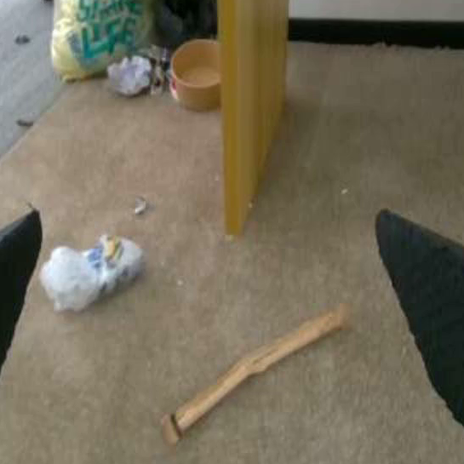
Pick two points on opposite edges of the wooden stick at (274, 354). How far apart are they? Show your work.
Physical size ≈ 27.0 cm
Endpoints: (163, 431), (344, 307)
Size in the image = √((344 − 163)² + (431 − 307)²) = 219 px
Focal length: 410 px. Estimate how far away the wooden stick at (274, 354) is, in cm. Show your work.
Depth = focal length × physical size ÷ size in the image = 410 × 27.0 ÷ 219 = 50.5 cm
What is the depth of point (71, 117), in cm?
100.0
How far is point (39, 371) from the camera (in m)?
0.549
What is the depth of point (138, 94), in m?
1.033
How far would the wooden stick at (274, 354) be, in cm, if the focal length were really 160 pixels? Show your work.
Depth = focal length × physical size ÷ size in the image = 160 × 27.0 ÷ 219 = 19.7 cm
